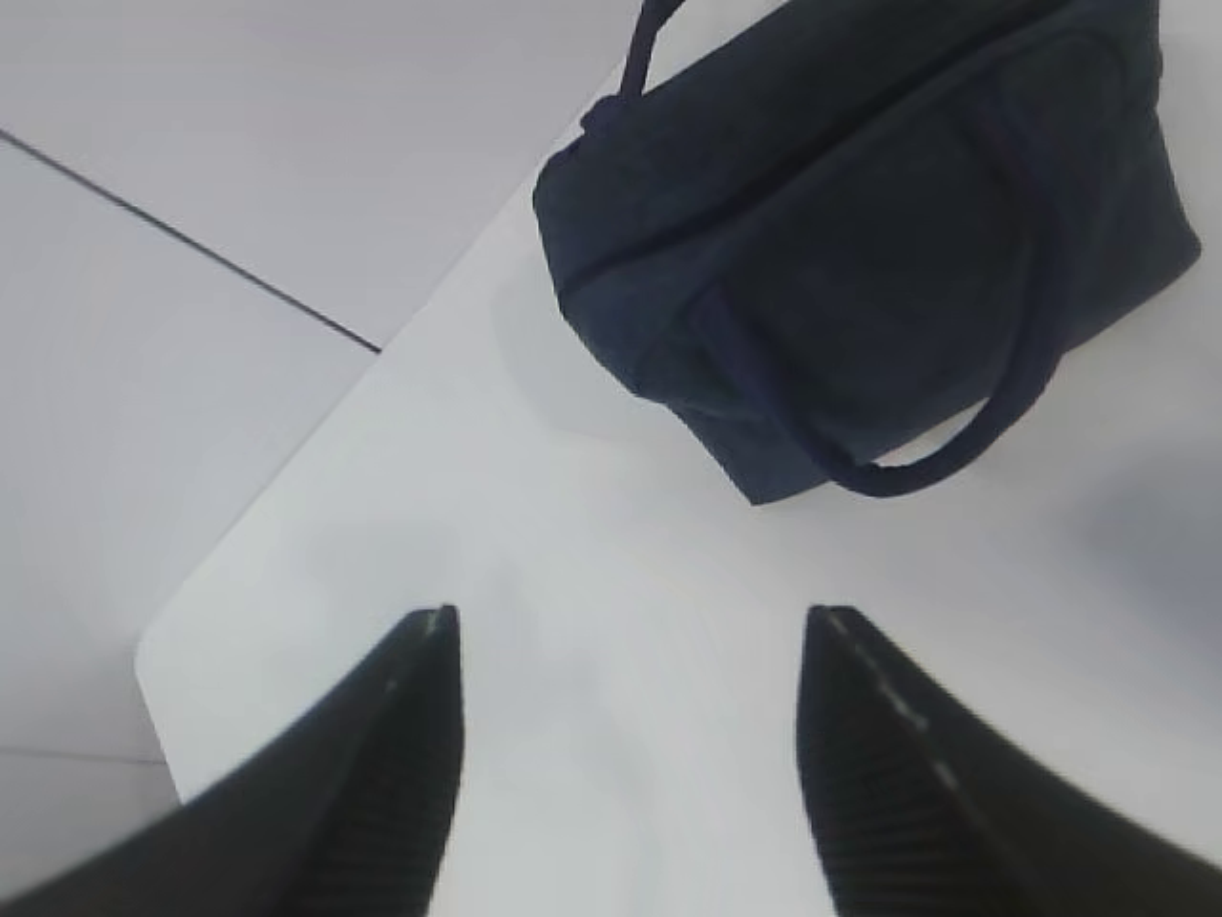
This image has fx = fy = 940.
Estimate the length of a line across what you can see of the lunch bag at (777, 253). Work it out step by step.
True size ≈ 27.4 cm
Endpoints: (545, 253), (1200, 253)
Apparent size = 1200 - 545 = 655 px
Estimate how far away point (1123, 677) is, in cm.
37.1
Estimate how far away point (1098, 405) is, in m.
0.409
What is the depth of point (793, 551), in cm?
45.8
